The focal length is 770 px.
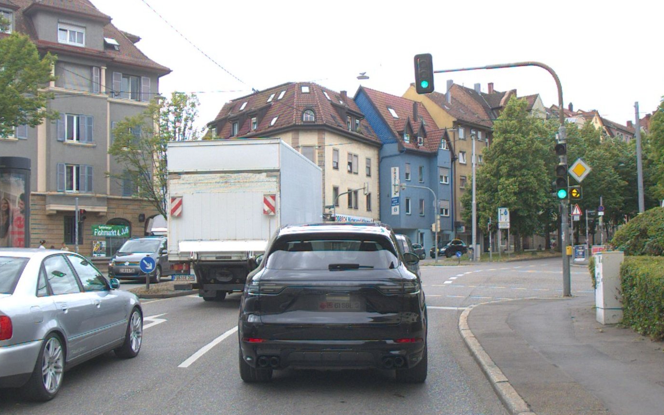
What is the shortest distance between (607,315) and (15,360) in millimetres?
8613

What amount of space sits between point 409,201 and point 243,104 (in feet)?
63.2

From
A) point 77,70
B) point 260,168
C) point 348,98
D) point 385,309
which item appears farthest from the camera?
point 348,98

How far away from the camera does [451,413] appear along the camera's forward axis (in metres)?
6.98

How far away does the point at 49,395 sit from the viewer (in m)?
7.04

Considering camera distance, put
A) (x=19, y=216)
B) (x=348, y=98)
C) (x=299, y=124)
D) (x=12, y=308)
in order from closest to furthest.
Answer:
(x=12, y=308) → (x=19, y=216) → (x=299, y=124) → (x=348, y=98)

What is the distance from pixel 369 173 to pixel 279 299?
6937cm

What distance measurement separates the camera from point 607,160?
75.0 meters

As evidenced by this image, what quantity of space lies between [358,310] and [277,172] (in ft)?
30.9

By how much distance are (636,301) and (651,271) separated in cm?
140

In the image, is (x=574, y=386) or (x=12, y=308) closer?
(x=12, y=308)

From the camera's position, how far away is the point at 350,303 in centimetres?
735

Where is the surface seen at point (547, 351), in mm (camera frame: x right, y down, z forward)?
(2629, 1680, 9474)

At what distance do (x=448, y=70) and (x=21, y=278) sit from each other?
16.2 m

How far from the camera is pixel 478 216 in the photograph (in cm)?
6641

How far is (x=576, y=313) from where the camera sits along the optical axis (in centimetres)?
1361

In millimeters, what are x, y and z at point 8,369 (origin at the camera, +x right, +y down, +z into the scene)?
(-2708, 1295, 6403)

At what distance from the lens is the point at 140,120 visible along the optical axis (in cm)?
5000

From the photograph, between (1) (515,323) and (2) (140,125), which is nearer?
(1) (515,323)

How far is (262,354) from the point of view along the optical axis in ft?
24.3

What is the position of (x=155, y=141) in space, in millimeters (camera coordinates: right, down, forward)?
(-11023, -3907, 48386)

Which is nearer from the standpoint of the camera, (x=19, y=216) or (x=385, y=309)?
(x=385, y=309)

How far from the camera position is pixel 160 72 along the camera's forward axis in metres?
56.8
